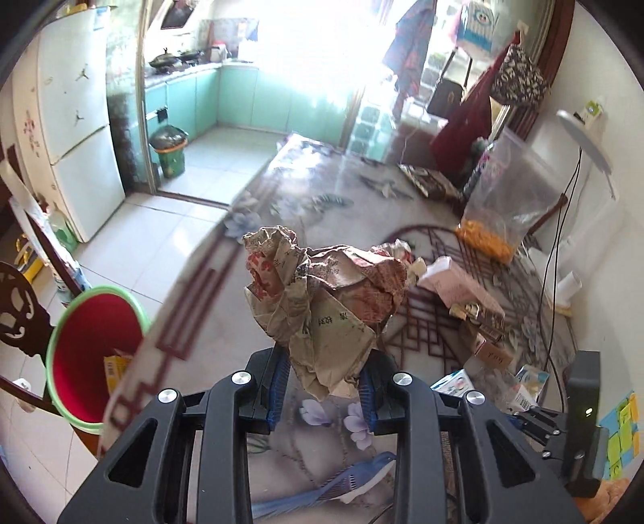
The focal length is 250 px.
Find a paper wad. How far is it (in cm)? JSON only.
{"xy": [320, 302], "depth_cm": 8.4}
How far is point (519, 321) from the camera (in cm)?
36.4
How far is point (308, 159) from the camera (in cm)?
52.9
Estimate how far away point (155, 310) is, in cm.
94.2
